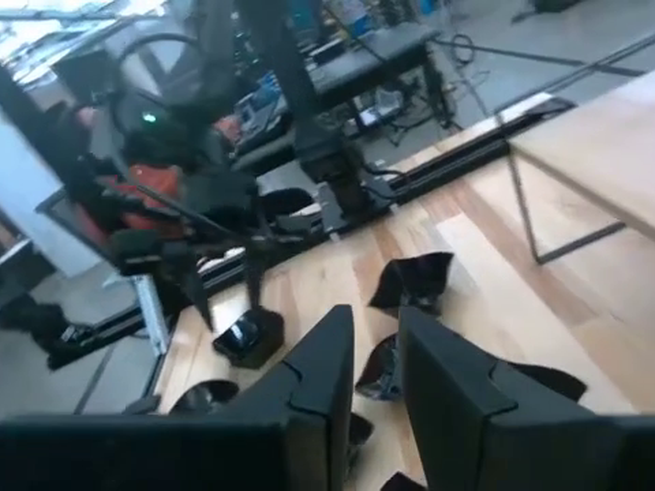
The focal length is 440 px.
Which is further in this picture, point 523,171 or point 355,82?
point 355,82

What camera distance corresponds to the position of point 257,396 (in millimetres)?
64

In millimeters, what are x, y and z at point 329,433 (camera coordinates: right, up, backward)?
(0, -26, -61)

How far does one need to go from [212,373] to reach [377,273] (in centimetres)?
26.5

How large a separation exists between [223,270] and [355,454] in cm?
50.8

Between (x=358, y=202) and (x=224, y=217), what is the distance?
0.353 meters

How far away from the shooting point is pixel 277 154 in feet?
2.274

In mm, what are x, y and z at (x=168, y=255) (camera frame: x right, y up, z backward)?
(-155, -10, -433)

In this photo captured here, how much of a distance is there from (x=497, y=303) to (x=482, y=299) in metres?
0.019

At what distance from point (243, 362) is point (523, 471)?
539 millimetres

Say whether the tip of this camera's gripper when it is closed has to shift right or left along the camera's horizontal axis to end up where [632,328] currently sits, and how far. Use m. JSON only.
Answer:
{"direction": "right", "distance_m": 0.239}

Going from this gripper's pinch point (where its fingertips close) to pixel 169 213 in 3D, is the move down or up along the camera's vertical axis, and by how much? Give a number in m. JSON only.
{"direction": "up", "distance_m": 0.050}

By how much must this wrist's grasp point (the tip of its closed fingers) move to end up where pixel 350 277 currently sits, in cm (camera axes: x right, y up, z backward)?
(2.1, -2.7, -53.7)

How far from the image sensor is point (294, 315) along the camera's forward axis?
63.0 centimetres

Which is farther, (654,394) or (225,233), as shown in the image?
(225,233)

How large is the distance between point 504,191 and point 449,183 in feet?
0.384

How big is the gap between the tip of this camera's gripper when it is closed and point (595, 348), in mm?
331

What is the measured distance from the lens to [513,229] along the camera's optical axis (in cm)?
56.3

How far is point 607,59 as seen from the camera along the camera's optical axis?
3010 millimetres

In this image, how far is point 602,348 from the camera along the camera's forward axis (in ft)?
1.164

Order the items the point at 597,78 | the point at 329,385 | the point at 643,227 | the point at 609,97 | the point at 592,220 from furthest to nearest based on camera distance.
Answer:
the point at 597,78, the point at 592,220, the point at 609,97, the point at 643,227, the point at 329,385

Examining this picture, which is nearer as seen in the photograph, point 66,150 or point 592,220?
point 592,220

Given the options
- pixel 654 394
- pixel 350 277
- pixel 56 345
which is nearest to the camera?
pixel 654 394

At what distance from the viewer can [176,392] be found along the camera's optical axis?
0.606 m

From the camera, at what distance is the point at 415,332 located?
0.090 meters

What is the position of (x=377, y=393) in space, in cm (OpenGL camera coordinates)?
(4.7, -13.8, -41.0)

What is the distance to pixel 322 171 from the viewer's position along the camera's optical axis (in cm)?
69.4
